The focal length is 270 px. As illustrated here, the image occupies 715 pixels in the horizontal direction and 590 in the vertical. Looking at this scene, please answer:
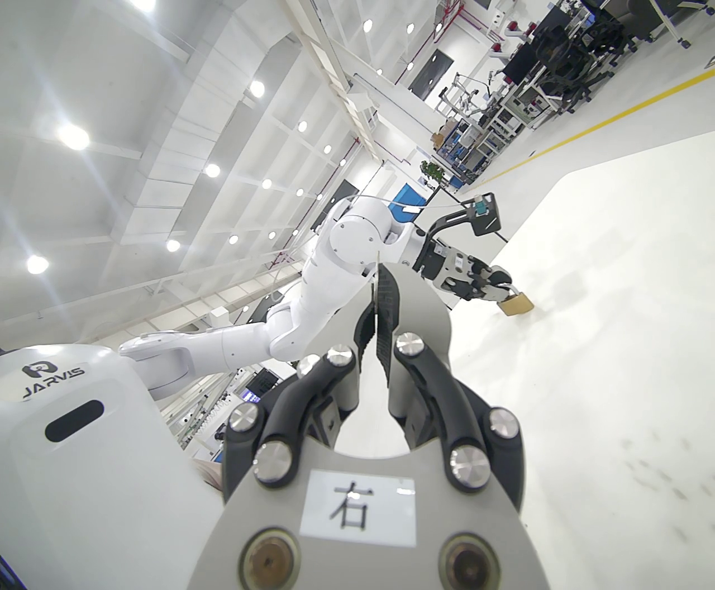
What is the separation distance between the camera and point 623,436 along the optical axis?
0.665 feet

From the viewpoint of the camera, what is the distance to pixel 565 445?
24.1 centimetres

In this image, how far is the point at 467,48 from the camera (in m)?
5.489

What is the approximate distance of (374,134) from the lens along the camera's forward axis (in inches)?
231.86

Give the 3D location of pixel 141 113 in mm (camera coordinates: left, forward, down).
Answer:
(2195, 2383, -1665)

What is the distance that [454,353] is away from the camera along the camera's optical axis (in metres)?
0.552

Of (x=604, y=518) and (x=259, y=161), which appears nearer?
(x=604, y=518)

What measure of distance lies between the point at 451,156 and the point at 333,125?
7.997ft

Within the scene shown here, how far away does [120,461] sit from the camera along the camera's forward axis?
29.3cm

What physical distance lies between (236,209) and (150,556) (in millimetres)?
4966

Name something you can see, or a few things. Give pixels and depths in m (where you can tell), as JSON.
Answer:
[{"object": "padlock", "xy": [514, 305], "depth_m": 0.422}, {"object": "thin key", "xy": [379, 258]}]

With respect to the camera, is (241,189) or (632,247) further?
(241,189)

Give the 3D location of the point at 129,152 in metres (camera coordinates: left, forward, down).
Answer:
(2.403, 2.492, -1.334)

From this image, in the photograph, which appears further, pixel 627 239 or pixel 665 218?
pixel 627 239

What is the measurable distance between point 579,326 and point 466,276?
5.72 inches

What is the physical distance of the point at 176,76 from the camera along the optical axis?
2415mm

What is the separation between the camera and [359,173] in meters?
6.169

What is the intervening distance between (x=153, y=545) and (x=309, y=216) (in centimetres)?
656.5
